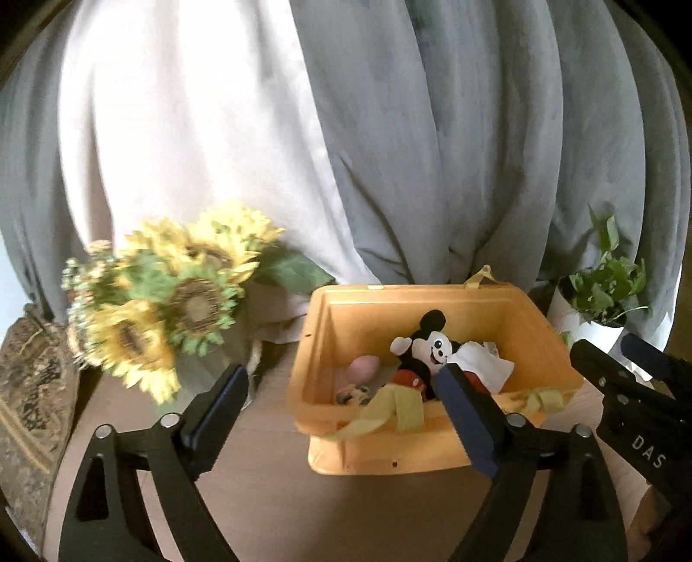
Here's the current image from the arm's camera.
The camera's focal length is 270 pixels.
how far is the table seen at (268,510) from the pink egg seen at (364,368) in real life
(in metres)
Approx. 0.231 meters

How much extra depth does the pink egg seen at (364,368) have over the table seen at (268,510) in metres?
Approx. 0.149 meters

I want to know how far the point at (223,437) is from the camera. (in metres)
Approx. 0.077 meters

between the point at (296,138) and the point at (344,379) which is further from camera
The point at (344,379)

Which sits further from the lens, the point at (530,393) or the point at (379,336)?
The point at (379,336)

